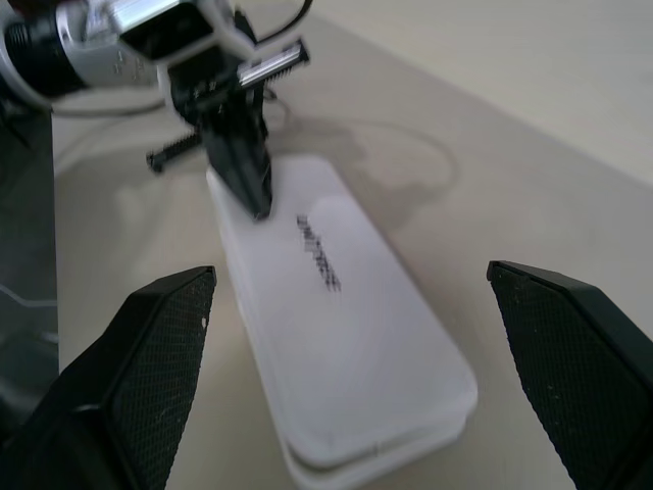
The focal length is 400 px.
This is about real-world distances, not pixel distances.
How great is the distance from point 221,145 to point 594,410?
0.217 meters

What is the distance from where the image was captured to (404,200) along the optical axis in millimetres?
288

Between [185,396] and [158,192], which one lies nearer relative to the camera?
[185,396]

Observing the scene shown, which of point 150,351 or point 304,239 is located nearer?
point 150,351

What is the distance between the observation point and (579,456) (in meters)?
0.067

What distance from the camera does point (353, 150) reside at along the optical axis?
0.345 metres

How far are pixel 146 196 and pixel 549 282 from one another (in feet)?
1.073

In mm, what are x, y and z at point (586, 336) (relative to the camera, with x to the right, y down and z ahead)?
(44, 15, 66)

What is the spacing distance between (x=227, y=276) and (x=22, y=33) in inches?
9.52

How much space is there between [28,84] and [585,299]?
0.392m

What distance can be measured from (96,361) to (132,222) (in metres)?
0.284

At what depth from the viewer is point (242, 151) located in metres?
0.236

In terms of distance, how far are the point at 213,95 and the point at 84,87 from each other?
17.0cm

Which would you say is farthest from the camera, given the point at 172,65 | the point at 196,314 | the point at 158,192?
the point at 158,192

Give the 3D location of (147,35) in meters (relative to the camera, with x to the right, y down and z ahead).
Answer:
(-0.080, -0.097, 0.186)

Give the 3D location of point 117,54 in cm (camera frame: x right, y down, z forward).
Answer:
(-15.0, -14.1, 29.7)

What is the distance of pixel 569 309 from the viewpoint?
71mm

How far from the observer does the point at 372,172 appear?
0.319 meters

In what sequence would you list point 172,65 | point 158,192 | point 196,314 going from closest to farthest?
point 196,314 < point 172,65 < point 158,192

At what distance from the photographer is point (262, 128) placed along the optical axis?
0.272m

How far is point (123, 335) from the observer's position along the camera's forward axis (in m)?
0.065

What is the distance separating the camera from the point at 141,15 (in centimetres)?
18.2

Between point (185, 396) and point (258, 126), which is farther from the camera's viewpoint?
point (258, 126)
